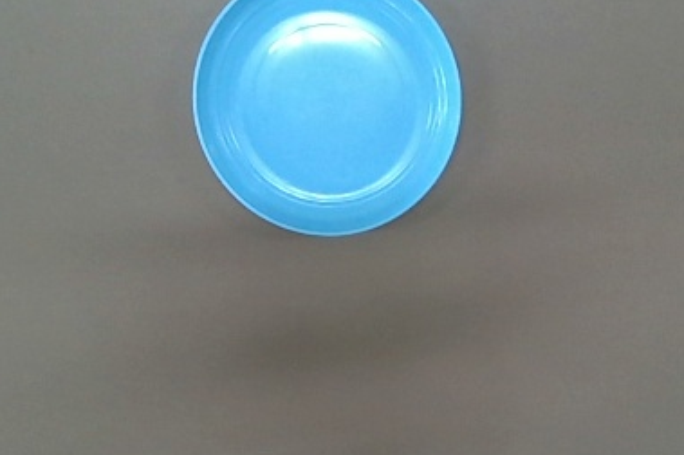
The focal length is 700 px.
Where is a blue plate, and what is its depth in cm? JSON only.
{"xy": [327, 87], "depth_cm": 52.8}
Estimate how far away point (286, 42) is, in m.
0.52
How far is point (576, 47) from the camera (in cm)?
53.5
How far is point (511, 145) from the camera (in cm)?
55.4
